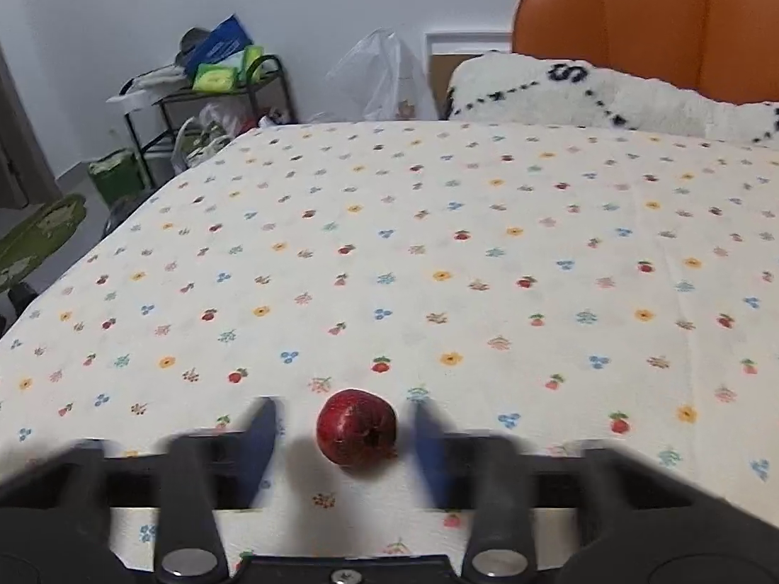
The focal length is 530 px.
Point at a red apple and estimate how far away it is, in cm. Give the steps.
Pixel: (356, 428)
Edges: (316, 428), (396, 428)
Size in pixels = 396 - 316 = 80 px
Actual size: about 2.4 cm
Depth = focal length * actual size / size in pixels = 530 * 2.4 / 80 = 15.9 cm
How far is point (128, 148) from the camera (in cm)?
195.3
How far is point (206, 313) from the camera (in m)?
0.239
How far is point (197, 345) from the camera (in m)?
0.222
